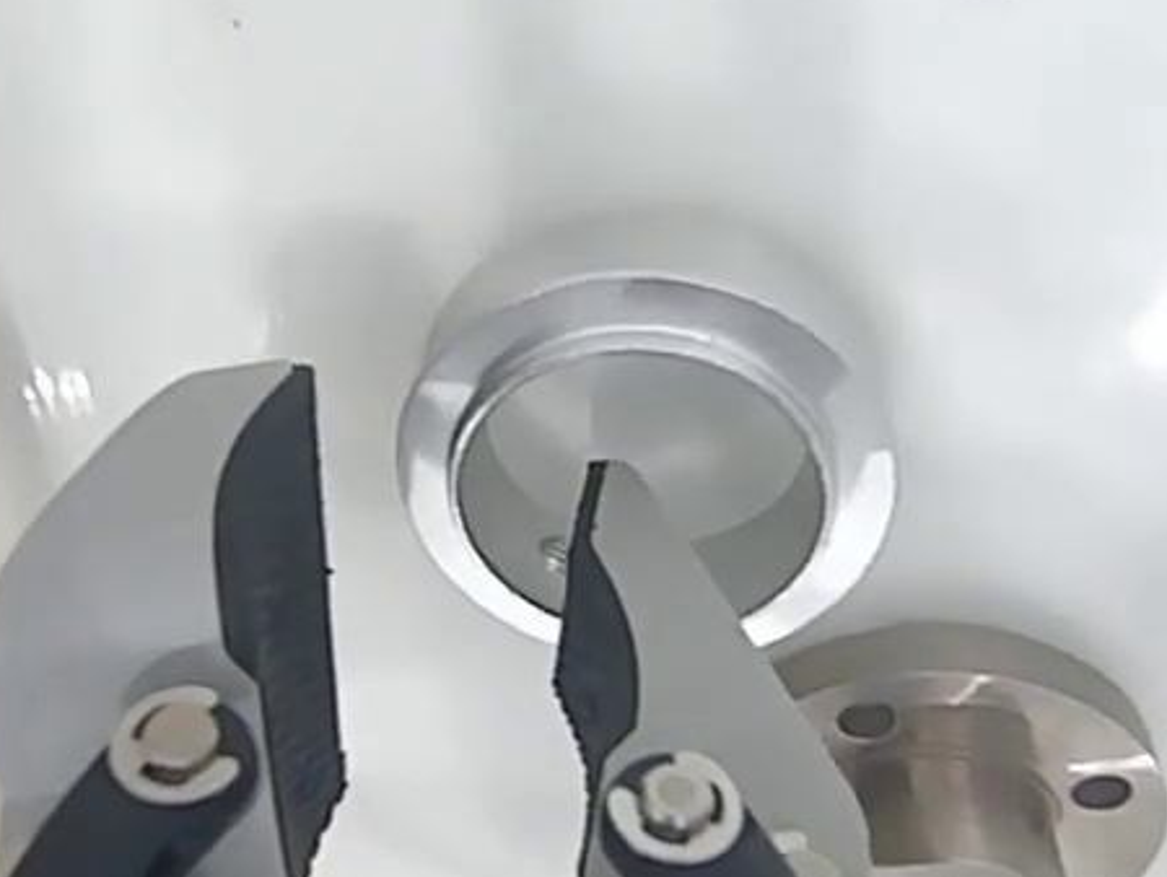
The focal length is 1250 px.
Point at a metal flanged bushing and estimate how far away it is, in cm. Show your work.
Location: (685, 351)
Edges: (398, 430), (885, 430)
Size in pixels = 885 - 398 = 487 px
True size ≈ 4.9 cm
Depth = focal length * true size / size in pixels = 1250 * 4.9 / 487 = 12.6 cm
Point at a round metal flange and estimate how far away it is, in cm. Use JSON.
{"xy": [1010, 779], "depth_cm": 14.1}
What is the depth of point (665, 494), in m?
0.14
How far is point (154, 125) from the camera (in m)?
0.12
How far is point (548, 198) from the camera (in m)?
0.12
